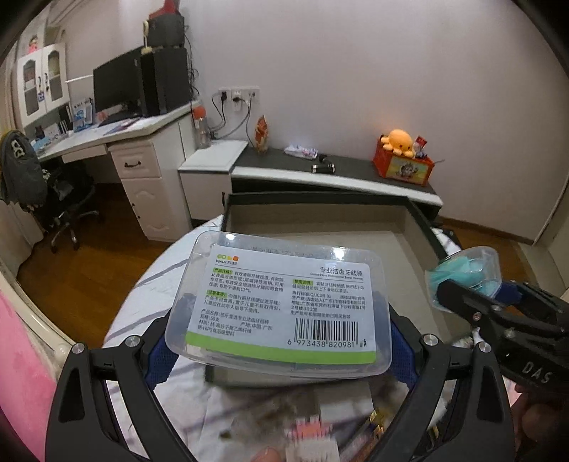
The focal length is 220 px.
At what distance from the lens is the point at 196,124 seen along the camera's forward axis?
3.606 feet

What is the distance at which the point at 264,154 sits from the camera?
1.218m

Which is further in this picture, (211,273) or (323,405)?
(323,405)

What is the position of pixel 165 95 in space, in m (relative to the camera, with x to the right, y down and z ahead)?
(-0.576, -0.699, 0.834)

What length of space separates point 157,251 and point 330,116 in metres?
1.306

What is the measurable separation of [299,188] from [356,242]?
30.69 inches

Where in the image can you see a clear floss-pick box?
(284, 302)

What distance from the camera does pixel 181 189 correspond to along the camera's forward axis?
1129 mm

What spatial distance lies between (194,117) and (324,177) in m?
0.813

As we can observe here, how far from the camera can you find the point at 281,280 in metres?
0.085

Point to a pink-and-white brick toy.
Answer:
(313, 444)

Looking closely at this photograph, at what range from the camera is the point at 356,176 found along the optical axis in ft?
3.571

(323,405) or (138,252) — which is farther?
(138,252)

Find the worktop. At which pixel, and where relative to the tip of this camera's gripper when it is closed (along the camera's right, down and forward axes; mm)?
(142,302), offset (-167, 49, 89)

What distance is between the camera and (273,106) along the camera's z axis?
3.692 feet

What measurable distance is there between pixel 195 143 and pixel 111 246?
0.896 meters

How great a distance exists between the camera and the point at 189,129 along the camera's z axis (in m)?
1.082

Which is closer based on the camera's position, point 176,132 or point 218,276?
point 218,276

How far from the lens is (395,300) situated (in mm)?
238

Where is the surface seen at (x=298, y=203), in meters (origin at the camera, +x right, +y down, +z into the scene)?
(0.027, -0.043, 0.306)
